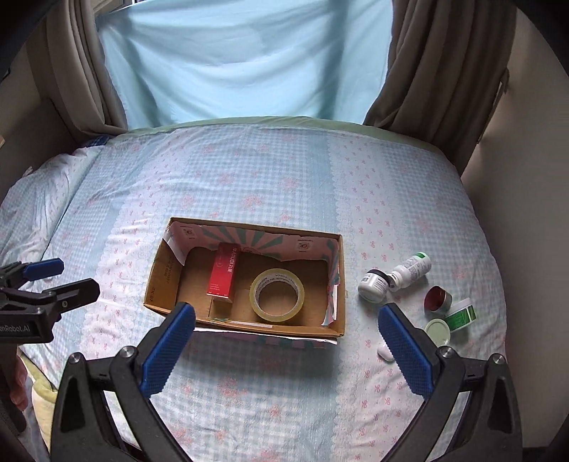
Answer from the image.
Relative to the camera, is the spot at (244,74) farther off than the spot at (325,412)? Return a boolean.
true
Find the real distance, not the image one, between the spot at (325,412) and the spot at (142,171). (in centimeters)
80.9 centimeters
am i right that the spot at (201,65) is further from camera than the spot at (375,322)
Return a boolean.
true
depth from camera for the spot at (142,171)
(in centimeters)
57.4 centimeters
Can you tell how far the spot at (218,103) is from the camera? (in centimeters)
82.6 centimeters
